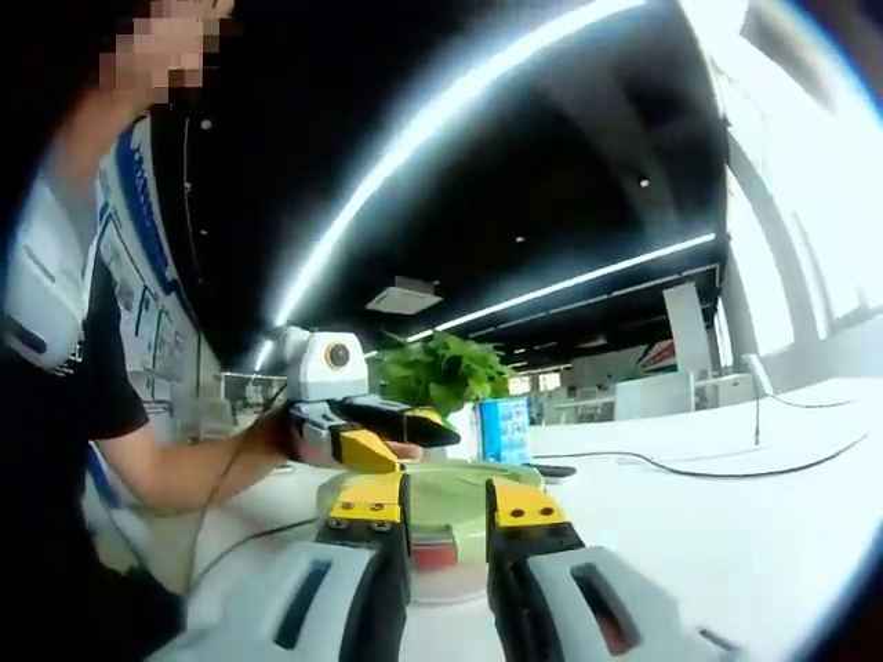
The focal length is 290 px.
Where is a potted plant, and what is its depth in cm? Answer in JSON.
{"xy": [442, 373], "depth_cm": 66.7}
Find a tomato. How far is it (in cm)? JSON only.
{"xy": [435, 550], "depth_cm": 11.3}
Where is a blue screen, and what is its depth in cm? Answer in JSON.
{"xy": [504, 428], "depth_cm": 53.5}
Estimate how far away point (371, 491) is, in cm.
8.8
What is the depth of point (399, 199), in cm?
256.7
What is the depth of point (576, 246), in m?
3.31
